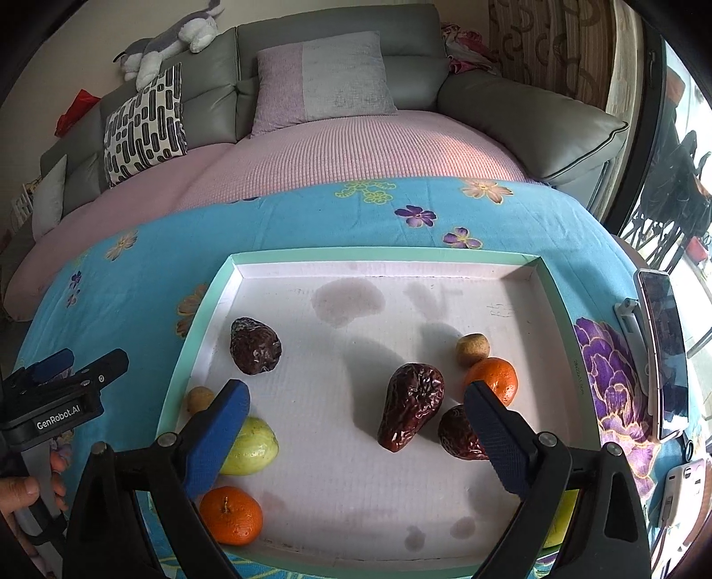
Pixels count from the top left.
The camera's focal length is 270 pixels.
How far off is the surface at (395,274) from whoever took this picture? approximately 23.8 cm
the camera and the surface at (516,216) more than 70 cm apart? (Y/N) N
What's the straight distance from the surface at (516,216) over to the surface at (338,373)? approximately 28.9 cm
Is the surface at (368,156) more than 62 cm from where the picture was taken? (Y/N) N
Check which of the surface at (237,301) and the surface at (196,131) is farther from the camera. the surface at (196,131)
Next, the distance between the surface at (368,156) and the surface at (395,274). approximately 29.4 cm
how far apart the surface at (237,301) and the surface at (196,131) approximately 89.5 cm
